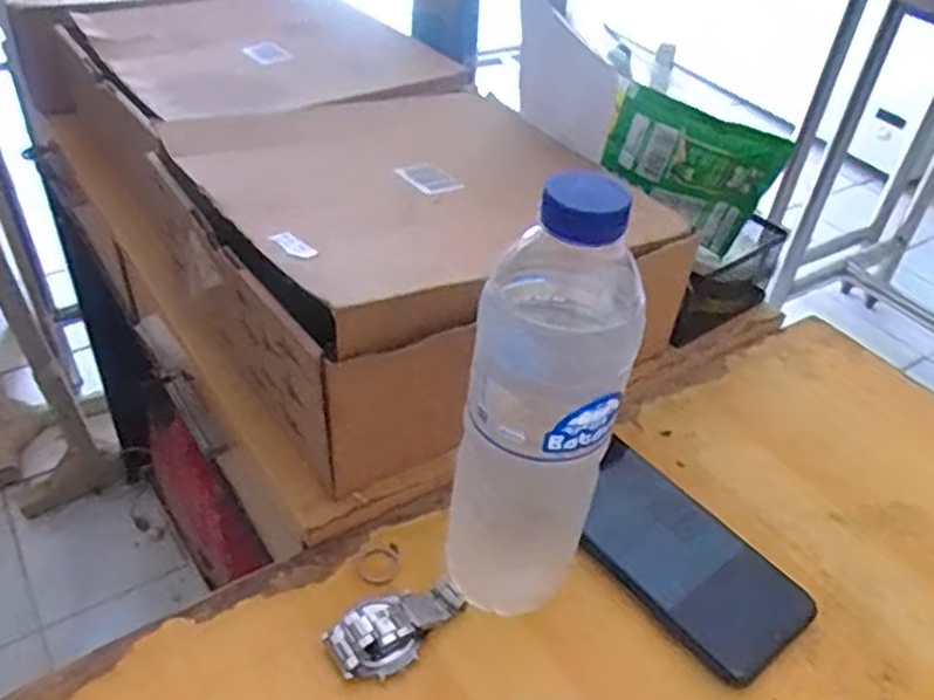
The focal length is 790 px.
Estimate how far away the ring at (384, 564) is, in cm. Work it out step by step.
Opposite edges: (355, 564), (400, 564)
True size: about 2.3 cm
Size in the image = 400 - 355 = 45 px
Distance from the camera = focal length * true size / size in the image = 790 * 2.3 / 45 = 40.4 cm
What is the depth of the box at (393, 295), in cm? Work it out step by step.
Opposite edges: (264, 393), (680, 217)
True size: about 29.8 cm
Size in the image = sqrt((680 - 264)^2 + (393 - 217)^2) = 452 px
Distance from the camera = focal length * true size / size in the image = 790 * 29.8 / 452 = 52.1 cm
